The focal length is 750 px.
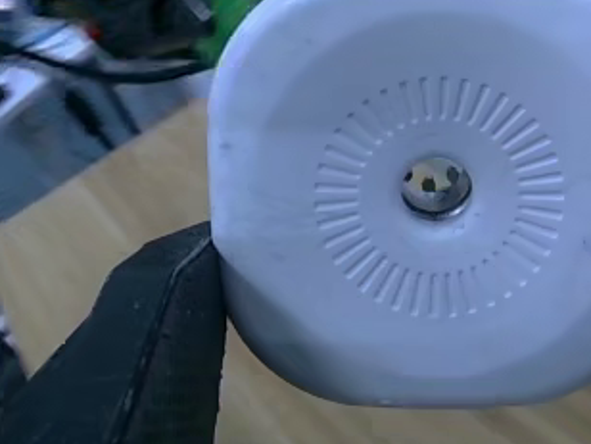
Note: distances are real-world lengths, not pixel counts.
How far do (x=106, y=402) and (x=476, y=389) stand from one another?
0.046m

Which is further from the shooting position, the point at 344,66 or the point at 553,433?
the point at 553,433

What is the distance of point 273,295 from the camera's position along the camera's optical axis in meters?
0.094

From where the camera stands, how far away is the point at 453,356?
0.297ft

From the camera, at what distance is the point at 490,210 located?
0.287 feet

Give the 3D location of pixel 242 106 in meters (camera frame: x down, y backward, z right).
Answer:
(-0.013, -0.087, -0.006)

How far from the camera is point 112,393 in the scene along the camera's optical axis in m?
0.066

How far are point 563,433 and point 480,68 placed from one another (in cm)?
30.5

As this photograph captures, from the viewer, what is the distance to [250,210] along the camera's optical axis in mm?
91

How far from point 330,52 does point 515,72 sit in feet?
0.069

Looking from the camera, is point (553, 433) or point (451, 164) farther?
point (553, 433)

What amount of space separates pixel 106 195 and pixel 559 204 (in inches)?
22.69

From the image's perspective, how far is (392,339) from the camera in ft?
0.303

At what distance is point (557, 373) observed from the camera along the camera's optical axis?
88 mm

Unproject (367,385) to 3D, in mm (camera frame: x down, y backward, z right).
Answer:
(20, -95, 9)

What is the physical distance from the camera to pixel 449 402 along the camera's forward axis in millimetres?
94

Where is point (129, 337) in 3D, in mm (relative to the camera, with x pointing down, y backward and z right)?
(11, -73, -15)

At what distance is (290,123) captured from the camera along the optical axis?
87 mm

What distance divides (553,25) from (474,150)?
0.055ft

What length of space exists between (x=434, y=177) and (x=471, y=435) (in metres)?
0.296

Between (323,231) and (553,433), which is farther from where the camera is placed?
(553,433)
